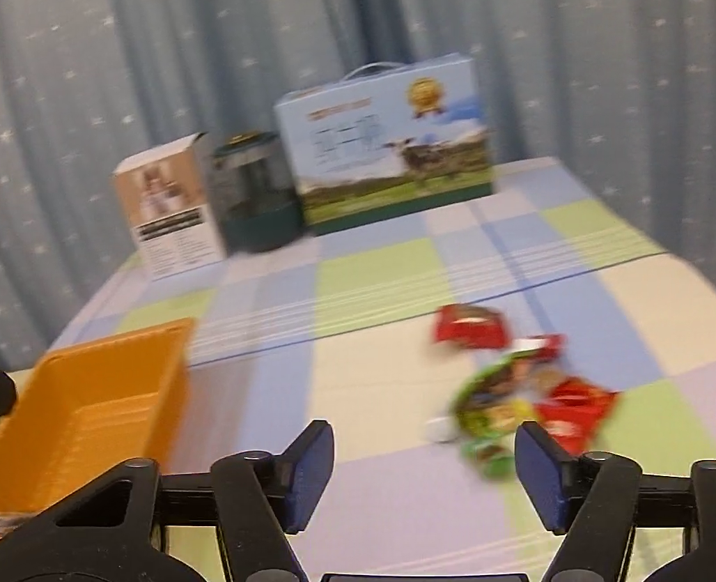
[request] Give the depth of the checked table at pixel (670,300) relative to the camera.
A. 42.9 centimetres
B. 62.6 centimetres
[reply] A
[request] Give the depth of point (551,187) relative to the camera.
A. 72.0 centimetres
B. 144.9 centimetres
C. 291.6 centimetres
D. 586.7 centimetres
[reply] A
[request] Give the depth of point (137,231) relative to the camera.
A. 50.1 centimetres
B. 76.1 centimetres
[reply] B
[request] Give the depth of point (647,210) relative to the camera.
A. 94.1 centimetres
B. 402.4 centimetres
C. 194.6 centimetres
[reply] A
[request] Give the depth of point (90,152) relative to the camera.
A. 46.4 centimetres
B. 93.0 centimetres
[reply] B
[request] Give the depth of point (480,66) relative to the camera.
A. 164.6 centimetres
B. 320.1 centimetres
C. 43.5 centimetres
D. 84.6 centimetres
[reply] D
